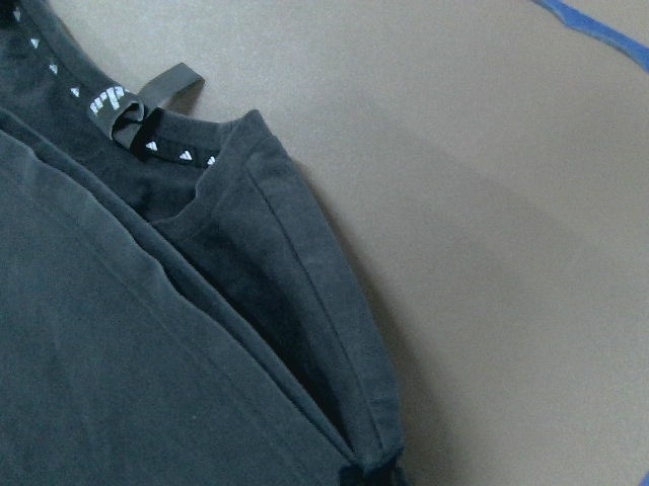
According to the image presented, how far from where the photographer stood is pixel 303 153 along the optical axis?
236 millimetres

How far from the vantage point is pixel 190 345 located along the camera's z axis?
0.22m

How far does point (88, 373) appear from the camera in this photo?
0.23m

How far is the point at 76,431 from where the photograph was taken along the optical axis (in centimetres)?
23.5

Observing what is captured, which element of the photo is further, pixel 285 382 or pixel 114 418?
pixel 114 418

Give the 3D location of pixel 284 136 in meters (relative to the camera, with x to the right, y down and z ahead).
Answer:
(-0.021, -0.054, 0.239)

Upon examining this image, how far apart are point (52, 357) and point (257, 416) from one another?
11.8 centimetres

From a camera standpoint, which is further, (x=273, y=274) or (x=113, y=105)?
(x=113, y=105)

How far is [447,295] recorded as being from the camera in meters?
0.22

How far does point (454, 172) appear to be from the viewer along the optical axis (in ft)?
0.74

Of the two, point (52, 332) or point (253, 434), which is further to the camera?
point (52, 332)

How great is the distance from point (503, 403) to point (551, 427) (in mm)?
22

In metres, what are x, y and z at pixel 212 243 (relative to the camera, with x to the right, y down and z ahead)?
(-0.056, 0.001, 0.232)

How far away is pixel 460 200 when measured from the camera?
0.22 metres

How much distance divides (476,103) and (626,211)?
3.29 inches

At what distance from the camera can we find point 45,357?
0.24 m

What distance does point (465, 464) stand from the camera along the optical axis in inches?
8.36

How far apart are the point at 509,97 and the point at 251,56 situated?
0.13 meters

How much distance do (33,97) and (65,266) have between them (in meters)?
0.10

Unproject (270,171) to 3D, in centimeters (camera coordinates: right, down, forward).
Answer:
(-2.7, -3.3, 22.4)

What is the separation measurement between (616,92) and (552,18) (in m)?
0.05
